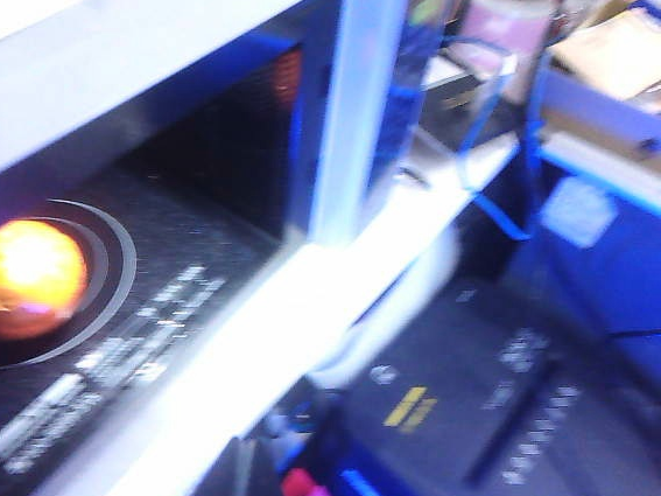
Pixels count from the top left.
**Question:** Would the horizontal pixel coordinate of the centre be larger than that of the orange glow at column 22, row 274?
**Answer:** Yes

**Question:** Turning the picture 90 degrees anticlockwise into portrait, which half would hold the orange glow, the bottom or top?
**Answer:** Bottom

